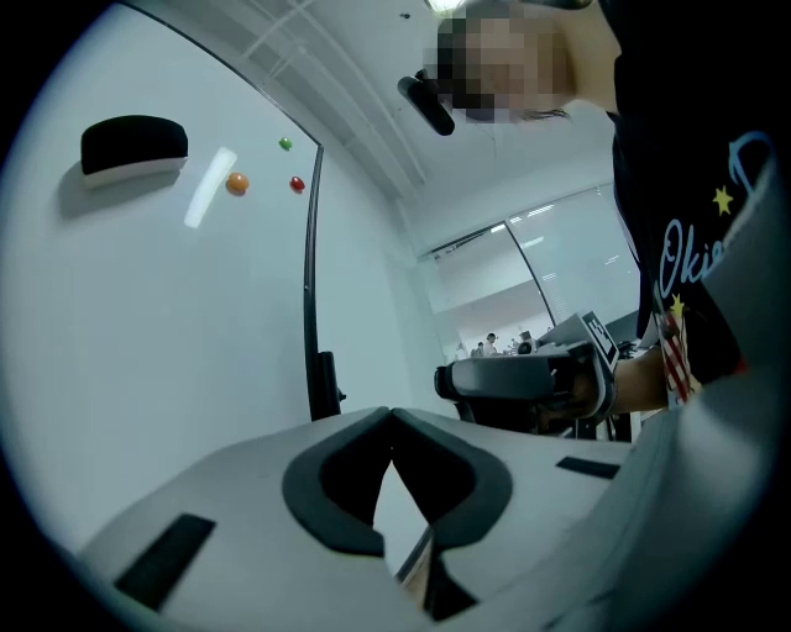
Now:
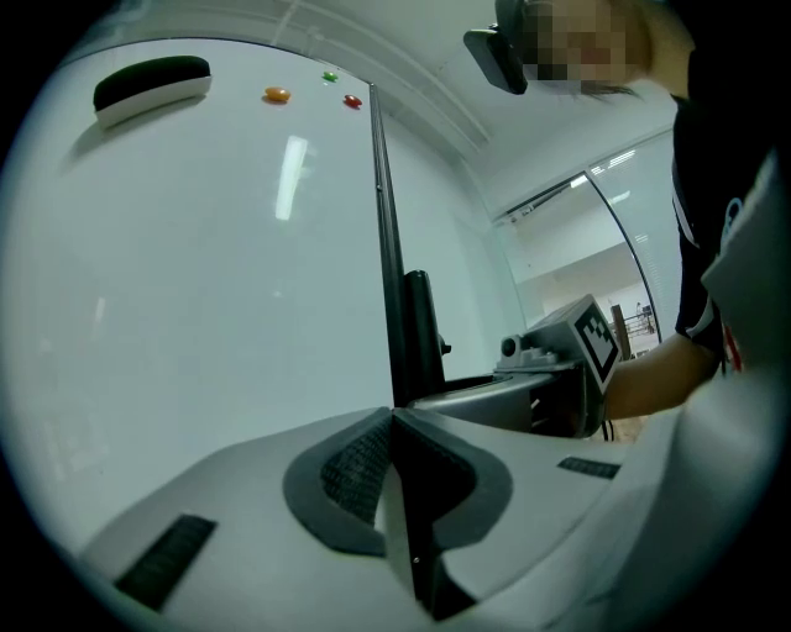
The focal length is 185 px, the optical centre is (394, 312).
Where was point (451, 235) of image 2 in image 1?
[379, 268]
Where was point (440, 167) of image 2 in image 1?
[378, 201]
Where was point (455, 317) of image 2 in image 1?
[379, 347]
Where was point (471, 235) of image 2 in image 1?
[398, 269]
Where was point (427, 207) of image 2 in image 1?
[359, 241]
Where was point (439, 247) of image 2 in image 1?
[367, 280]
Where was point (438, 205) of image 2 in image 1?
[370, 239]
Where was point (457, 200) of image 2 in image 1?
[389, 235]
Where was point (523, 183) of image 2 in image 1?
[449, 226]
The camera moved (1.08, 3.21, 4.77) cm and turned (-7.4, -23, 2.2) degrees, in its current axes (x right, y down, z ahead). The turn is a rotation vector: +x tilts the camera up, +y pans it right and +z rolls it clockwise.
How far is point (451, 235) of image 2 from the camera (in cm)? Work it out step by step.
Same point in image 1: (379, 268)
Lens distortion: small
Corrected for the turn = (379, 268) rotated by (7.4, 23, -2.2) degrees = (454, 238)
Shift in x = 454 - 451 = 3 px, too small to triangulate
Estimated depth: about 123.3 cm
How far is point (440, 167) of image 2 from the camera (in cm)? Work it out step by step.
Same point in image 1: (378, 201)
Lens distortion: too large to triangulate
Estimated depth: about 170.5 cm
